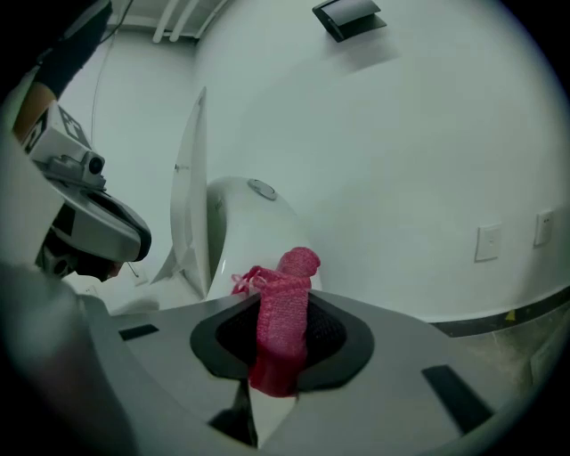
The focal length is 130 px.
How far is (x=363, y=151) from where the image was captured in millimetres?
289

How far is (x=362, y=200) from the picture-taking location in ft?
0.957

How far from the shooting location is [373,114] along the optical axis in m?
0.245

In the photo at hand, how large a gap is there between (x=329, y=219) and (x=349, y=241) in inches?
2.80

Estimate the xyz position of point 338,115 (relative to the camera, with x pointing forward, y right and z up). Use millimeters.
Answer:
(289, 142, 299)

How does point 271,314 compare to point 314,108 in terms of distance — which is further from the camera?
point 314,108

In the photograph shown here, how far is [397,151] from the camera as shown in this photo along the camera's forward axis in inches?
9.88

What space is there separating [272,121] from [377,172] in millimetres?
303

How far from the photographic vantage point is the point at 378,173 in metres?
0.285

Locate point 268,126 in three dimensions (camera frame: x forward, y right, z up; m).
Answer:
(0.312, -0.047, 0.266)

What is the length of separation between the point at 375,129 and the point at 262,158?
29.6cm

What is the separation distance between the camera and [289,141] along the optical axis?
305 millimetres

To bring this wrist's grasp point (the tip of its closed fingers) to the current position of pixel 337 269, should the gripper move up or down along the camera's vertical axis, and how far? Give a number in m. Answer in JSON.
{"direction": "down", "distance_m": 0.049}

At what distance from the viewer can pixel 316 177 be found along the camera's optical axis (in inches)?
11.81

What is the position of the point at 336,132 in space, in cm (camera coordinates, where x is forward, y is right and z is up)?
(29.1, 12.8, 23.9)

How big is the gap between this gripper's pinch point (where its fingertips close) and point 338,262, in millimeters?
237

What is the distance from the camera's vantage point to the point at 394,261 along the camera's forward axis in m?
0.288

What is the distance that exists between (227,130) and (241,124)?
4.6 cm

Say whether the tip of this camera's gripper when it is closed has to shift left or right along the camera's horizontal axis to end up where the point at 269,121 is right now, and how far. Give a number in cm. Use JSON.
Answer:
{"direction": "left", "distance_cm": 3.8}

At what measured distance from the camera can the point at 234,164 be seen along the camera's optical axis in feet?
1.046

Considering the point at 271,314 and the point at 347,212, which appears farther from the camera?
the point at 347,212

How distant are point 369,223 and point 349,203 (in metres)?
0.069

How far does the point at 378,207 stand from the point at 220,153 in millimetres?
435

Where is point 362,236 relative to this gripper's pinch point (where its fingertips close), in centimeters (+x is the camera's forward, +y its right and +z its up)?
(18.8, 18.9, 2.9)
